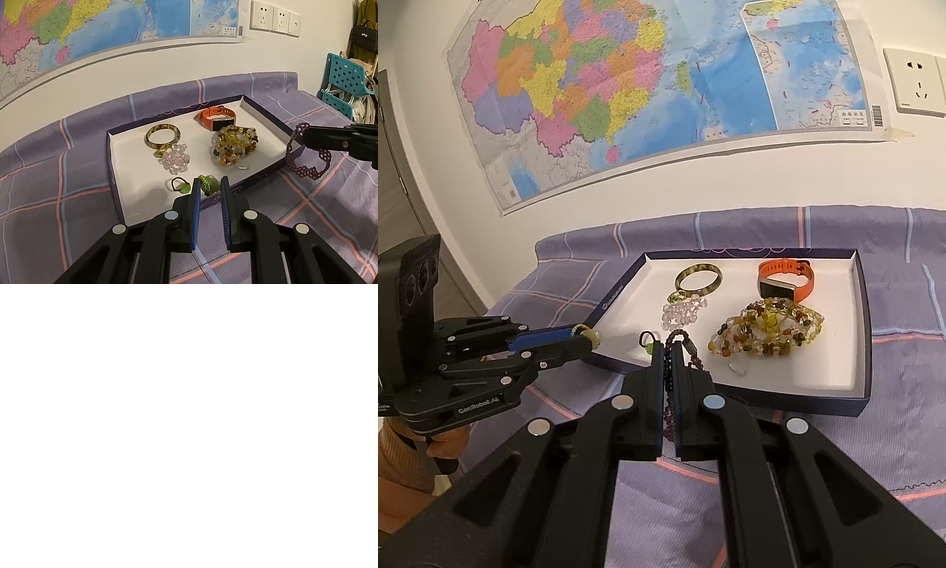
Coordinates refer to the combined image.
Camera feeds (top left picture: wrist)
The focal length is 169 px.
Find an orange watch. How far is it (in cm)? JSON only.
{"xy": [222, 122], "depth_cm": 30.5}
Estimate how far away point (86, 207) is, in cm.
17.8
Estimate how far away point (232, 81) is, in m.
0.435
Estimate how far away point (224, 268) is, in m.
0.143
